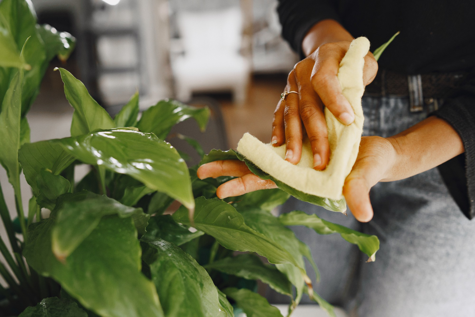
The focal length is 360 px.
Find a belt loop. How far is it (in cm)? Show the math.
Pixel: (415, 93)
Opposite edges: (414, 75), (416, 112)
Size in pixels = √((416 − 414)² + (112 − 75)²) = 37 px
True size ≈ 5.3 cm
Depth = focal length × true size ÷ size in pixels = 360 × 5.3 ÷ 37 = 51.6 cm
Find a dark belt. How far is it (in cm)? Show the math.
Pixel: (415, 87)
Opposite edges: (366, 86), (458, 86)
Size in pixels = 458 − 366 = 92 px
True size ≈ 13.4 cm
Depth = focal length × true size ÷ size in pixels = 360 × 13.4 ÷ 92 = 52.4 cm
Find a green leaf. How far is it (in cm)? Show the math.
Pixel: (135, 159)
Opposite edges: (56, 139), (190, 181)
Size in pixels = √((190 − 56)² + (181 − 139)²) = 140 px
True size ≈ 10.9 cm
Depth = focal length × true size ÷ size in pixels = 360 × 10.9 ÷ 140 = 28.0 cm
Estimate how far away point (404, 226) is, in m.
0.559
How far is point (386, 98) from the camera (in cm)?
55.0
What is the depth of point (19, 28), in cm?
44.4
